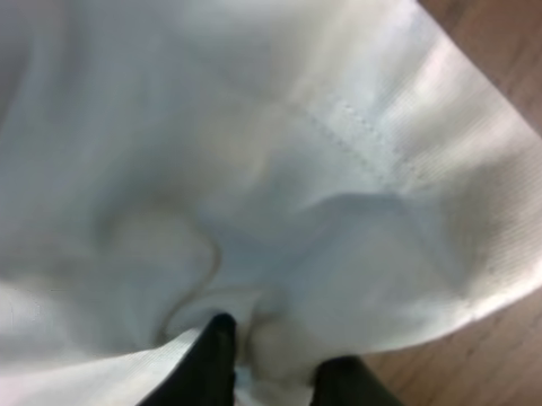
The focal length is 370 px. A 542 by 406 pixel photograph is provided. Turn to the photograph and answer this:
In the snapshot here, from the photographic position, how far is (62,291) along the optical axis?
3.67 inches

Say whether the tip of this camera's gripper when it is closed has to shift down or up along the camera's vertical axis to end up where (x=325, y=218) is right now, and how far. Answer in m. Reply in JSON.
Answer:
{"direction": "up", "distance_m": 0.031}

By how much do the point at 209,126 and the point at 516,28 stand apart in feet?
0.190

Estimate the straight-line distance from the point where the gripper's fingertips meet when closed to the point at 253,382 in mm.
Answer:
14

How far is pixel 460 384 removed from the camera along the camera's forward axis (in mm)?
107

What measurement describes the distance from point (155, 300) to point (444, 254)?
71mm

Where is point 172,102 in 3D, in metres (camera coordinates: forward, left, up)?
(0.073, 0.020, 0.020)

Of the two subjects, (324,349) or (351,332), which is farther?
(351,332)

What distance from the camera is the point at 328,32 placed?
6.7cm

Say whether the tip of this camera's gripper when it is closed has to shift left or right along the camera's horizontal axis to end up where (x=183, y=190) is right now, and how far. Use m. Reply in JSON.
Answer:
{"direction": "left", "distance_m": 0.018}

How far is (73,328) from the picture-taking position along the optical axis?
0.323 ft

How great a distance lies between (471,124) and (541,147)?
1.5 centimetres

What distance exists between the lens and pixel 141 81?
7.0cm

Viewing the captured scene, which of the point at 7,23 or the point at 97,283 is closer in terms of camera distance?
the point at 7,23

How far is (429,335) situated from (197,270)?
62 mm

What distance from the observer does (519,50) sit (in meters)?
0.064

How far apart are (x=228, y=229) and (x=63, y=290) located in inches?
1.86

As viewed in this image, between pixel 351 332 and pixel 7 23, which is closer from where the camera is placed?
pixel 7 23

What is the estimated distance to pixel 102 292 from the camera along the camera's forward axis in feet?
0.306

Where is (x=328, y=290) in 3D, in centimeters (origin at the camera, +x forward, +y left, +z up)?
(8.9, -1.4, -2.1)

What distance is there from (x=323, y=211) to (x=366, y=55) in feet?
0.109

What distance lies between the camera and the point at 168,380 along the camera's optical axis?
0.197ft

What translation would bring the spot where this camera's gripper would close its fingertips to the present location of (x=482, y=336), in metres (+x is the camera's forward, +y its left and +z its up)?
(0.003, -0.058, -0.001)

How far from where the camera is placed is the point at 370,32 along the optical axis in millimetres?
67

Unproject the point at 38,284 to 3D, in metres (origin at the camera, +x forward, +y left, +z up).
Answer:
(0.092, 0.059, -0.021)
